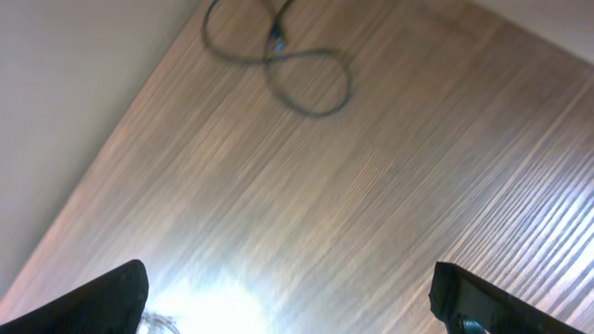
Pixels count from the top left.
**The point at column 83, row 106 or the point at column 518, row 222: which one is nearer the camera?**
Looks like the point at column 518, row 222.

**How far from the camera would you say the point at column 268, row 211 is?**
It's 42.6cm away.

**is the camera less than 20cm away from the point at column 145, row 19
Answer yes or no.**
No.

**Tell me the distance from the viewpoint to the point at column 309, row 109.**
About 42.2cm from the camera.

**I'd like the distance from the camera to the point at column 200, row 272.**
Somewhere near 44.3cm.

**How far off is the point at column 380, row 24 from whoever took this picture?**
I'd say 40.8cm.

